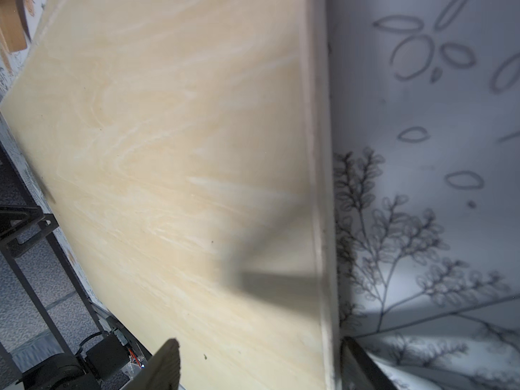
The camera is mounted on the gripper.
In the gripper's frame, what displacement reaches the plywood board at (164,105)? 1.4 in left, then 3.2 in up, then 1.4 in forward
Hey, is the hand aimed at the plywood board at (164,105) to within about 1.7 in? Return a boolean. false
